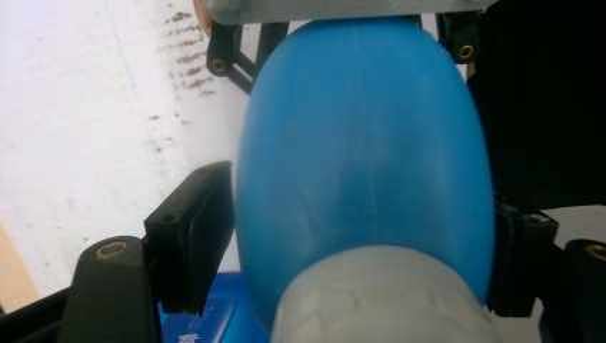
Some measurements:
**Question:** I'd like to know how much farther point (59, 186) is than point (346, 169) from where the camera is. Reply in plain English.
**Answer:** The depth of point (59, 186) minus the depth of point (346, 169) comes out to 26.0 cm.

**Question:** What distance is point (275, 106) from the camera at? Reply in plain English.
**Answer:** The depth of point (275, 106) is 7.3 cm.

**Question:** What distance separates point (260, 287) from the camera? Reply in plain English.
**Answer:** Judging by eye, point (260, 287) is 7.3 cm from the camera.

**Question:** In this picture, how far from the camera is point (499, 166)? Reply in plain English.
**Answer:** The scene depth at point (499, 166) is 39.2 cm.

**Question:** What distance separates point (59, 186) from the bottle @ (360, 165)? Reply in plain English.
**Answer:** The vector from point (59, 186) to the bottle @ (360, 165) has a length of 37.6 cm.

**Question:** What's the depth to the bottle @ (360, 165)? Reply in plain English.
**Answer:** The camera is separated from the bottle @ (360, 165) by 6.7 cm.

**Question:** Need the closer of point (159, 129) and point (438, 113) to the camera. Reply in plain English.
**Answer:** Of the two, point (159, 129) and point (438, 113), the one nearest the camera is point (438, 113).

